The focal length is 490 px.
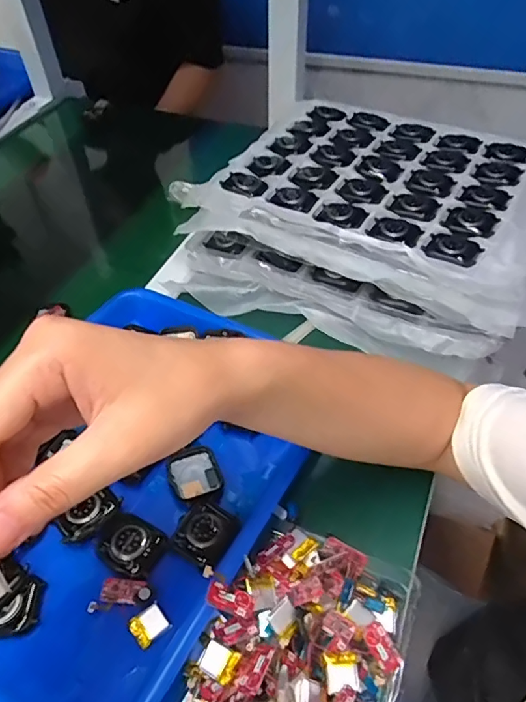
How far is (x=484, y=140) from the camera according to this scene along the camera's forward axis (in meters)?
0.522

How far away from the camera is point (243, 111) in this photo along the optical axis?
3.697 feet

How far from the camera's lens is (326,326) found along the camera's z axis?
1.541 ft

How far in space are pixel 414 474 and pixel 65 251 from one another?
1.111 metres

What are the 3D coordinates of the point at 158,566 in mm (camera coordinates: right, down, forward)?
(-69, 143, 311)

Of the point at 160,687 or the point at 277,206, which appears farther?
the point at 277,206

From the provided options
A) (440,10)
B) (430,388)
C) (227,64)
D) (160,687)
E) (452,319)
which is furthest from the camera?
(227,64)

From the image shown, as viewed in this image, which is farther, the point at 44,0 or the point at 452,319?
the point at 44,0

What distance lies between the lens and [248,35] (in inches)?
36.96

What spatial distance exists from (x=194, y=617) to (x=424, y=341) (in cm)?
28.8

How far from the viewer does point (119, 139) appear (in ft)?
3.732

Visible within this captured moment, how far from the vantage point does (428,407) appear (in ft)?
1.036

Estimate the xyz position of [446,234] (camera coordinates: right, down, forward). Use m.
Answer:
(0.161, -0.100, 0.444)

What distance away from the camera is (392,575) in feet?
1.068

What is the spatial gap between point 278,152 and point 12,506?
18.71 inches

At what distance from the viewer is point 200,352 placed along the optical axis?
0.698ft

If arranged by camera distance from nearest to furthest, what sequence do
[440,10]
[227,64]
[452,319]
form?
1. [452,319]
2. [440,10]
3. [227,64]

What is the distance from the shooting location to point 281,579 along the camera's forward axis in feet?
1.020

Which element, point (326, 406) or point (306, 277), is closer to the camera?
point (326, 406)

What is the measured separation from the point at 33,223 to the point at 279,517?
41.78 inches

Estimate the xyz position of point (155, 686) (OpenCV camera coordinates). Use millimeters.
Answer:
(-61, 192, 265)

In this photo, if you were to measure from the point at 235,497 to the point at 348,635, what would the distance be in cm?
11.7

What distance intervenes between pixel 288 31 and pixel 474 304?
41.8 cm
